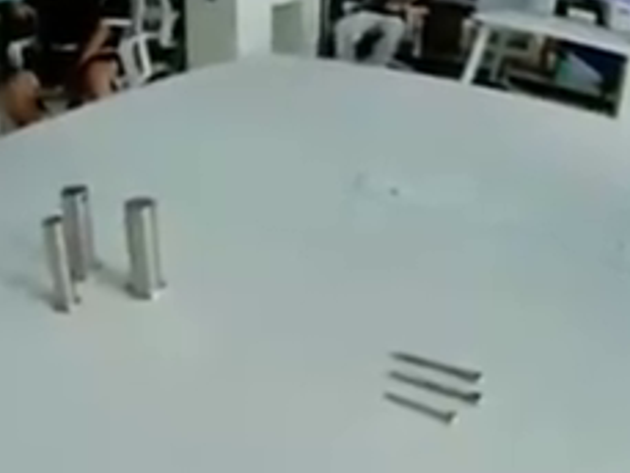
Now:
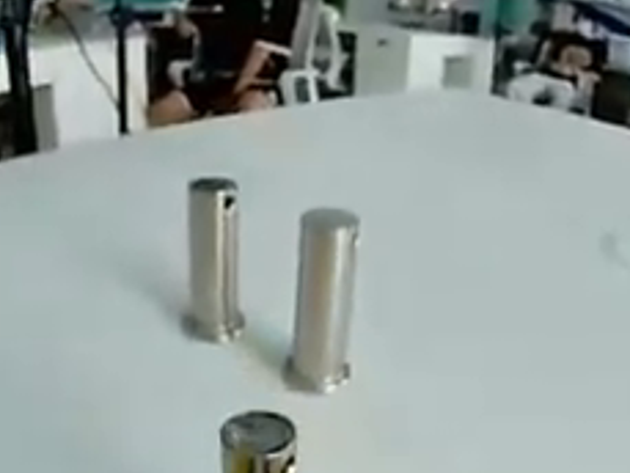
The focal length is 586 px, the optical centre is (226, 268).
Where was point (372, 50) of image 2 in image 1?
[201, 6]
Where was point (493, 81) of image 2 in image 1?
[322, 22]
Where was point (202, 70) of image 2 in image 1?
[40, 45]
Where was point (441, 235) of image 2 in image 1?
[230, 193]
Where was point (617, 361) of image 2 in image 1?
[340, 263]
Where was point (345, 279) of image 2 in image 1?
[153, 235]
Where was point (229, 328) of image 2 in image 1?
[95, 272]
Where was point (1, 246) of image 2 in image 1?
out of view
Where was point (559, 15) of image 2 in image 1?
out of view
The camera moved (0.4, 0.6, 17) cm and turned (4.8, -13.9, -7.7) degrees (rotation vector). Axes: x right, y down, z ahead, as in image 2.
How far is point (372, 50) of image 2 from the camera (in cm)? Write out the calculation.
In image 1: (201, 6)
Lens distortion: too large to triangulate
Estimated depth ≈ 321.5 cm
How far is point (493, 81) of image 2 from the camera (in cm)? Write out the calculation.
In image 1: (322, 22)
Lens distortion: too large to triangulate
Estimated depth ≈ 350.3 cm
